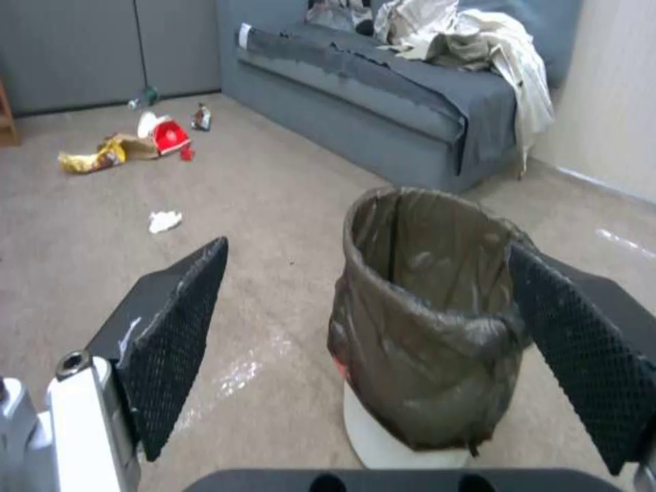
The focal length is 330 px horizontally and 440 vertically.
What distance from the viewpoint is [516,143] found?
1228mm

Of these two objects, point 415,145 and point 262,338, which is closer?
point 262,338

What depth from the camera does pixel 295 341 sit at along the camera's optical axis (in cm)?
62.3

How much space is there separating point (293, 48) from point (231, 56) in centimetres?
51.3

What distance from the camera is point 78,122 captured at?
133.9cm

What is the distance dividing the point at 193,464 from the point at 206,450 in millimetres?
20

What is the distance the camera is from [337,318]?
442mm

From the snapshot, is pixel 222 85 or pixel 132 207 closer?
pixel 132 207

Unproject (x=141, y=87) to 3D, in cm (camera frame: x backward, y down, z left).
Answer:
(-156.7, -57.8, 87.2)

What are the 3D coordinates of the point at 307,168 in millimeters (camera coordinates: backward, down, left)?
(-1201, -221, 70)

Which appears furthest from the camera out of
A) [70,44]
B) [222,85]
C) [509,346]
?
[222,85]

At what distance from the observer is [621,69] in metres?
1.215

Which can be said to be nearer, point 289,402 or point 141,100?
point 289,402

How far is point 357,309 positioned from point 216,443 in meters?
0.256

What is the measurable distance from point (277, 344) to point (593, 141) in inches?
56.23

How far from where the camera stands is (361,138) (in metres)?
1.209

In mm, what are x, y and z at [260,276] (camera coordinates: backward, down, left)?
(-745, 43, 146)

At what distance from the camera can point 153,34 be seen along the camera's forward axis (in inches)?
59.80

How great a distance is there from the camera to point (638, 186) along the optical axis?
4.136 feet

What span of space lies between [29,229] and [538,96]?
152.4 centimetres

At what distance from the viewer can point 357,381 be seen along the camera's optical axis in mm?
408

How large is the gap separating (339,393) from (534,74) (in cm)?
111.2

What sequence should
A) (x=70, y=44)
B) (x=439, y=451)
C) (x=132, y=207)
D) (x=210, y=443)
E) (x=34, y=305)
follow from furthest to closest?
(x=70, y=44) > (x=132, y=207) > (x=34, y=305) > (x=210, y=443) > (x=439, y=451)
